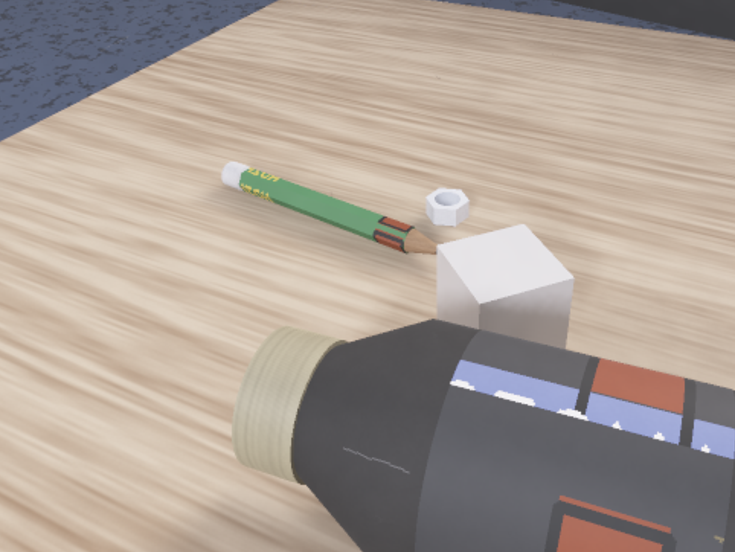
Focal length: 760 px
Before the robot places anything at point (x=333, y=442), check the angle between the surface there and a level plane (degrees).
58

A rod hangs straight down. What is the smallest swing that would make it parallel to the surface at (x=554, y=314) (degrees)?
0

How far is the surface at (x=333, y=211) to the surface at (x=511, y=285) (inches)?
3.3

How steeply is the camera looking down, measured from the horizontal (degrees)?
38

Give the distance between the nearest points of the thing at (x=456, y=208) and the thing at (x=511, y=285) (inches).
1.6

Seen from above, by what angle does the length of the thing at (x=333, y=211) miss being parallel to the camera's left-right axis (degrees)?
37

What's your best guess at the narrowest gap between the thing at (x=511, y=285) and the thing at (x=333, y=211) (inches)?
0.9

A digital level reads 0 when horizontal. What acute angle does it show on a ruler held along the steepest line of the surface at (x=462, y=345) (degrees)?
12

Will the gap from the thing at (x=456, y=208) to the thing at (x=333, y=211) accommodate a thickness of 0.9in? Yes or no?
no

